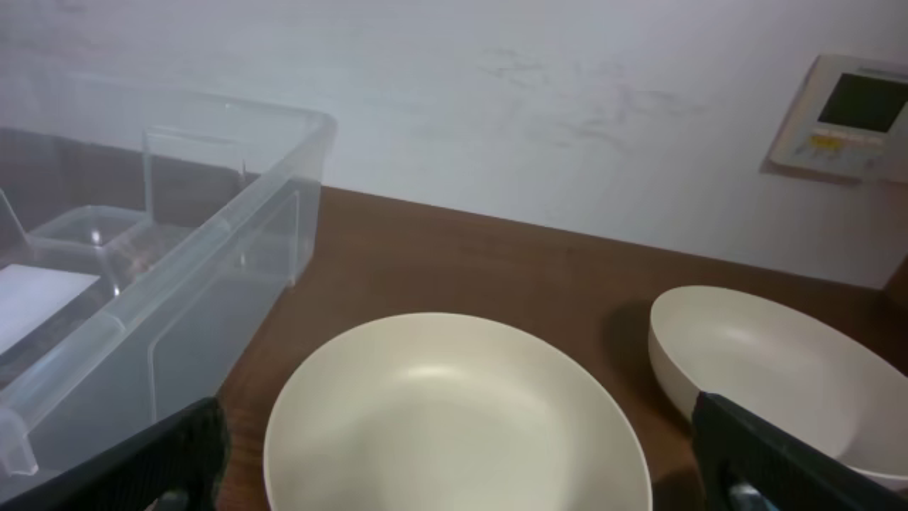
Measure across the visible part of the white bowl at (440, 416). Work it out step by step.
True size ≈ 19.8 cm
Edge pixels: (273, 412), (620, 412)
Apparent size = 620 - 273 = 347 px
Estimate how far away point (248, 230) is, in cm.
27.2
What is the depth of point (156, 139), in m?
0.438
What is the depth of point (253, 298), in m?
0.330
